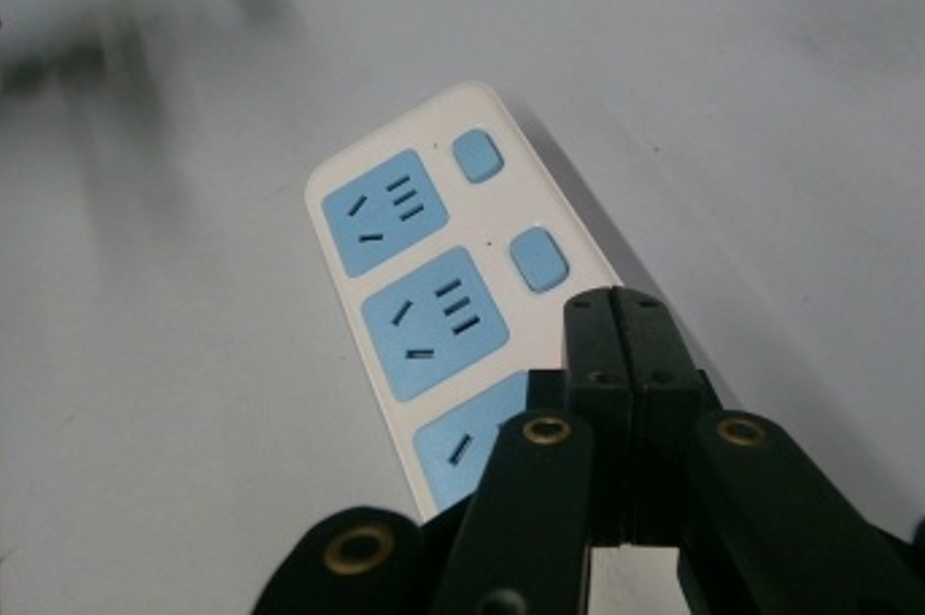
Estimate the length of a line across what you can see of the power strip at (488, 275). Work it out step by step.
Physical span ≈ 7.0 cm
Edge pixels: (359, 350), (581, 221)
Span in the image = √((581 − 359)² + (350 − 221)²) = 257 px
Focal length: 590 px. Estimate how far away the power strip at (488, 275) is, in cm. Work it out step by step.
Distance = focal length × physical span ÷ span in the image = 590 × 7.0 ÷ 257 = 16.1 cm
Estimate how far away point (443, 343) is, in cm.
15.5
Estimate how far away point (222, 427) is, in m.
0.195
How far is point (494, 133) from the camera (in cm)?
18.0
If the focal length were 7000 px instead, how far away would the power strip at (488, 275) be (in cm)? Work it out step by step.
Distance = focal length × physical span ÷ span in the image = 7000 × 7.0 ÷ 257 = 190.7 cm
